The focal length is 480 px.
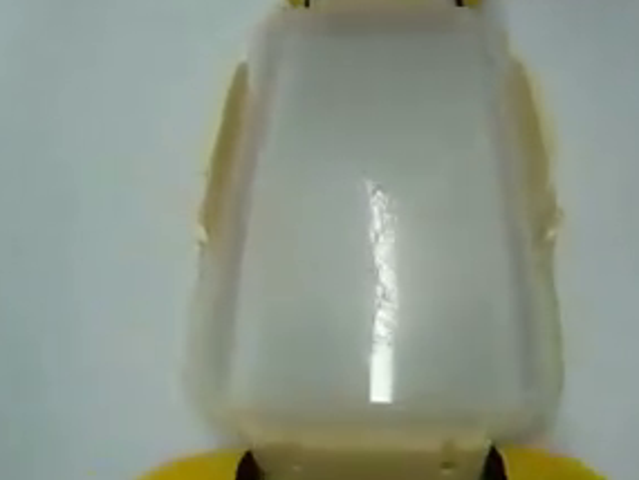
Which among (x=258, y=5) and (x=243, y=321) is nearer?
(x=243, y=321)

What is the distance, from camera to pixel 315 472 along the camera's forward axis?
0.380 ft

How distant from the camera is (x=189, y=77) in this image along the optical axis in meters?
0.204

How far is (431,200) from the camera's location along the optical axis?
146 millimetres

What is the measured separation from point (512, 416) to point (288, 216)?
91 mm

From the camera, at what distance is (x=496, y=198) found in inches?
5.67

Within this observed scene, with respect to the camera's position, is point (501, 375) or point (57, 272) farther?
point (57, 272)

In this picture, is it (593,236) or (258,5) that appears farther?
(258,5)

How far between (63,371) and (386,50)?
0.178m

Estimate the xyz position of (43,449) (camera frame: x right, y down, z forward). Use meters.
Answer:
(-0.104, 0.075, 0.141)

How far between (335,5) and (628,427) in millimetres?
210

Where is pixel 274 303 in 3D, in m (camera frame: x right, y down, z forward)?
(-0.014, 0.019, 0.144)

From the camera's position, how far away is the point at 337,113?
0.557 feet

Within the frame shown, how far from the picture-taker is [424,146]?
155 mm

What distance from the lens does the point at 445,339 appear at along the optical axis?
0.129 metres

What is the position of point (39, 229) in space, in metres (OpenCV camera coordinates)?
(-0.124, -0.004, 0.182)

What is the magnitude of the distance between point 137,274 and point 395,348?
0.311 ft

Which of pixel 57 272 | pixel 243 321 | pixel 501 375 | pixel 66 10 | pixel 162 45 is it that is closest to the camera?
pixel 501 375

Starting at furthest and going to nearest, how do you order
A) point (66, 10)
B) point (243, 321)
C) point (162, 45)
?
point (66, 10), point (162, 45), point (243, 321)

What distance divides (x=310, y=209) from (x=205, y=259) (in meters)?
0.040

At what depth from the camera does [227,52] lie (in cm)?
20.7

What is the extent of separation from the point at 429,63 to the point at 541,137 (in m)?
0.054

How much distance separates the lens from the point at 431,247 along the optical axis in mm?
141
